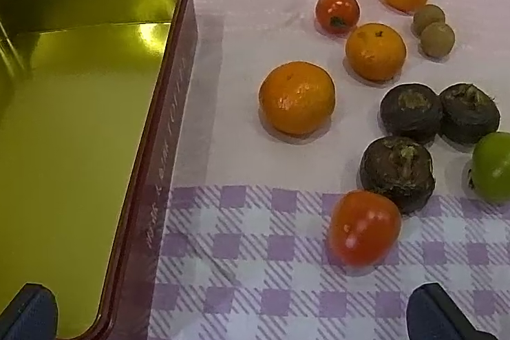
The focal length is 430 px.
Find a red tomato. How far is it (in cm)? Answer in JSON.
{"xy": [366, 220], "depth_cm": 17.3}
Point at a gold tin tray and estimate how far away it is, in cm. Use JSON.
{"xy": [22, 161], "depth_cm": 23.3}
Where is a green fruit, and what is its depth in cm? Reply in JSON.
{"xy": [500, 173], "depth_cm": 18.1}
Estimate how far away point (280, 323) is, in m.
0.17
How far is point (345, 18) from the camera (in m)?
0.27
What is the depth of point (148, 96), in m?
0.26
